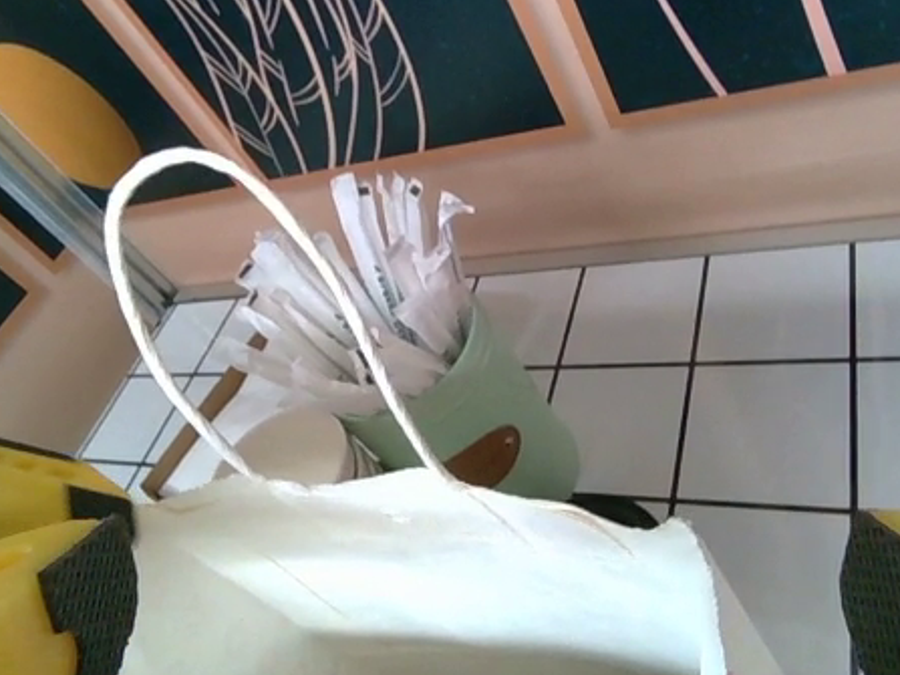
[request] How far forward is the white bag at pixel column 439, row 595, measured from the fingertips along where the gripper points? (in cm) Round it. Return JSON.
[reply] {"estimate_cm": 12}
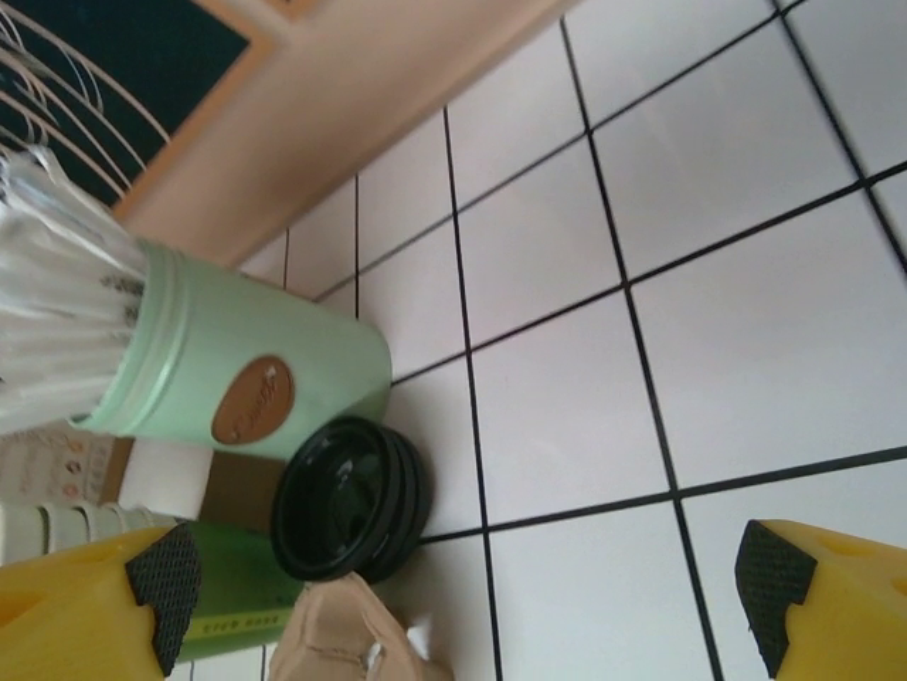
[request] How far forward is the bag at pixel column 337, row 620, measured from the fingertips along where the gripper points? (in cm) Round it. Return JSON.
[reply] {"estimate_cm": 13}
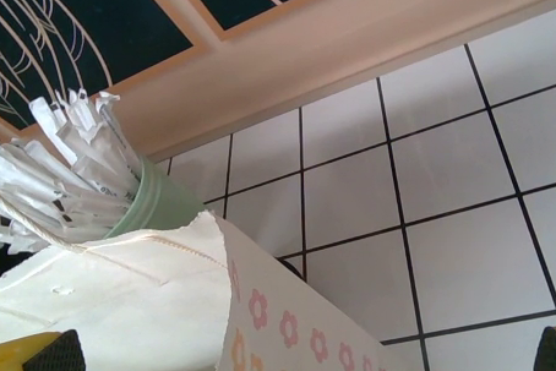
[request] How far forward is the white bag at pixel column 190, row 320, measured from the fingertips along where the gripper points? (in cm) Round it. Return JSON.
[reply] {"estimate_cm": 13}
